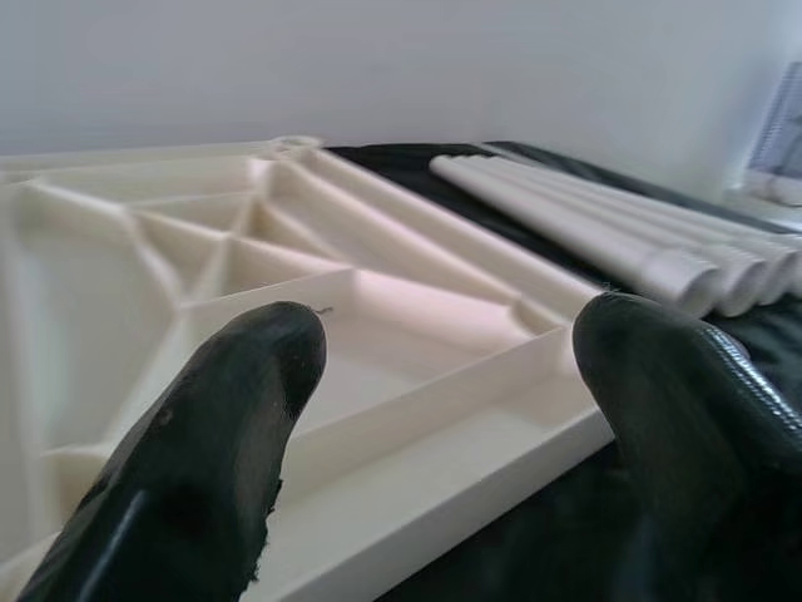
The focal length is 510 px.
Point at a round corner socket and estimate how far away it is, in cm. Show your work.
Pixel: (678, 279)
Edge pixels: (645, 264), (718, 295)
Apparent size = √((718 − 645)² + (295 − 264)²) = 79 px
Real size ≈ 5.3 cm
Distance = focal length × real size / apparent size = 510 × 5.3 / 79 = 34.2 cm
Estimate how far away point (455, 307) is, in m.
0.265
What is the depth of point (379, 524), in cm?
16.0
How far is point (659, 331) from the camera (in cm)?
7.8
